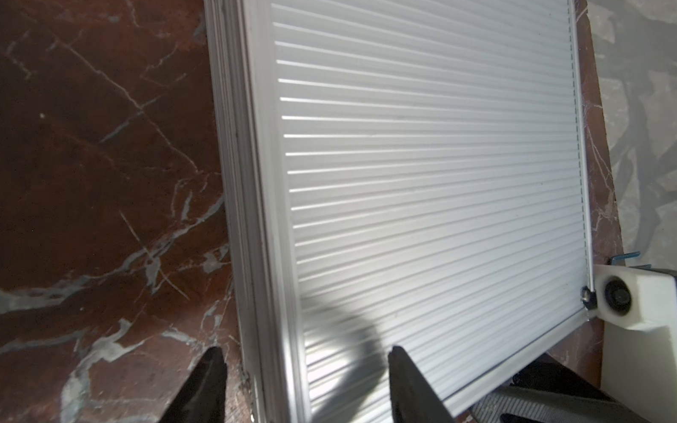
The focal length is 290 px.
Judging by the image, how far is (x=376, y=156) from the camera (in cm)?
10.0

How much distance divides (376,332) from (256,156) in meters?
0.068

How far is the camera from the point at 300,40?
0.086m

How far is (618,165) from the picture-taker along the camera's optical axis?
16.22 inches

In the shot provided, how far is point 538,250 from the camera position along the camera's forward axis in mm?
152

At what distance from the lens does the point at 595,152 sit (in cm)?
35.1

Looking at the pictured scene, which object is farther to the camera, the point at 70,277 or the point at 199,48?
the point at 199,48

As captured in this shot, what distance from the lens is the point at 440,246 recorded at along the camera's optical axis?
4.50 inches

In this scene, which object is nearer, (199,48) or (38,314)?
(38,314)

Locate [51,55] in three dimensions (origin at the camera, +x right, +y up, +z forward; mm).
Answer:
(-107, 55, 99)

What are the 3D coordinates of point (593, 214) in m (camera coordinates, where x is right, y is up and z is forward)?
(0.292, -0.002, 0.346)

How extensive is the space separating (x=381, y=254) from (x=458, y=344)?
5.2 centimetres

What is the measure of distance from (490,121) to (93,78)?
0.167 metres

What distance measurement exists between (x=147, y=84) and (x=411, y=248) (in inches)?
4.92

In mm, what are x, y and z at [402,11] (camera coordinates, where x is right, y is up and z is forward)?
(24, 71, 107)

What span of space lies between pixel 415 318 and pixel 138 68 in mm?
146

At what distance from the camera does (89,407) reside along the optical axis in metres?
0.106

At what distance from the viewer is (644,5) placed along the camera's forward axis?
349 millimetres

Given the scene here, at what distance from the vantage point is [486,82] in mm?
131

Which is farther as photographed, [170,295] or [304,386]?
[170,295]

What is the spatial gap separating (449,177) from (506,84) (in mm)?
60
